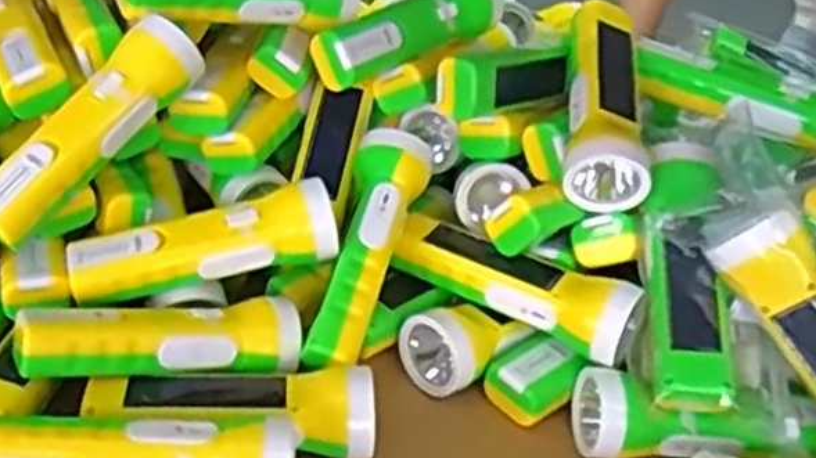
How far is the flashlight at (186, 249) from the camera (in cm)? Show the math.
Endpoints: (65, 269), (336, 217)
Physical size: about 17.3 cm
Size in pixels = sqrt((336 - 65)^2 + (269 - 217)^2) = 276 px
Focal length: about 950 px
Depth = focal length * physical size / size in pixels = 950 * 17.3 / 276 = 59.5 cm
